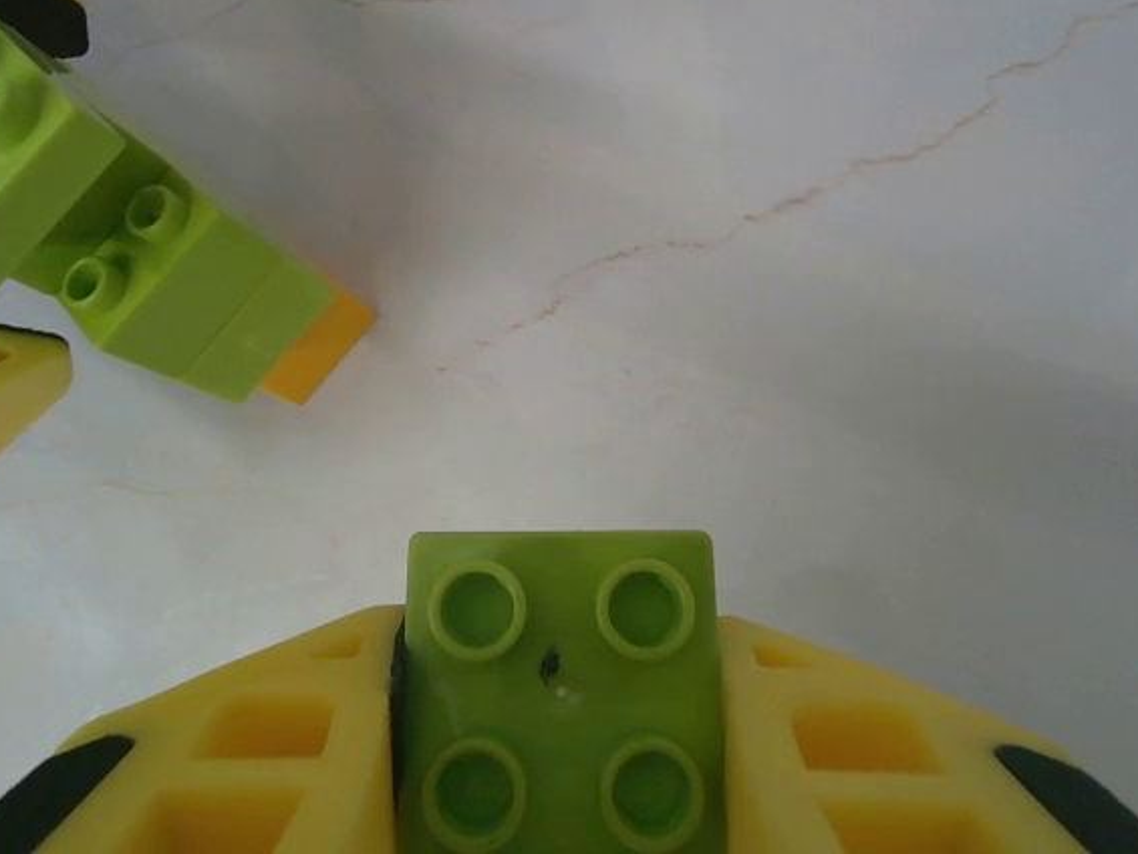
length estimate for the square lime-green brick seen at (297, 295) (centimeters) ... 3
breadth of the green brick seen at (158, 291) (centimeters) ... 3
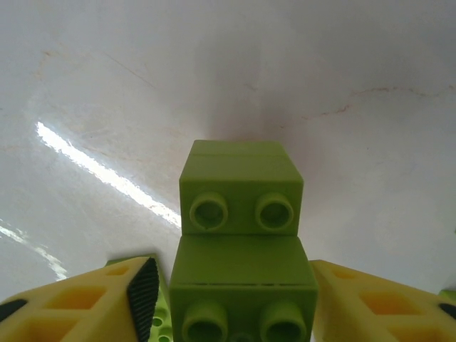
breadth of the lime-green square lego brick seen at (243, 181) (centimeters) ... 3
